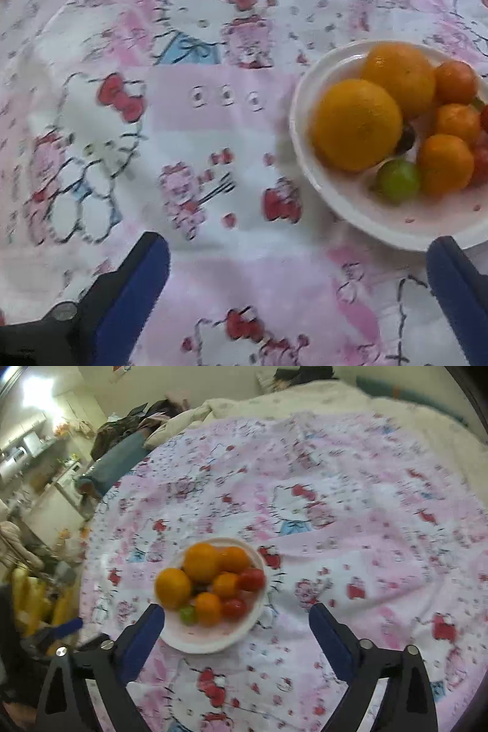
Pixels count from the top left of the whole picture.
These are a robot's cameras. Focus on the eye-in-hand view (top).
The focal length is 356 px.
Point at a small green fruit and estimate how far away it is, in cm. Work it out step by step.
Location: (397, 180)
Edges: (372, 190), (419, 174)
Apparent span = √((419 - 372)² + (190 - 174)²) = 50 px
Real span ≈ 3.6 cm
Depth = focal length · real span / apparent span = 356 · 3.6 / 50 = 25.6 cm
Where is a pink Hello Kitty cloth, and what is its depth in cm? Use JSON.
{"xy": [209, 130], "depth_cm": 24.9}
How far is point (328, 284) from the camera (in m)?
0.214
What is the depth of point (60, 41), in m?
0.262
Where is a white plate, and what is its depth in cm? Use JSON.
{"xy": [416, 229], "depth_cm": 23.4}
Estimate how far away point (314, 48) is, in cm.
30.9
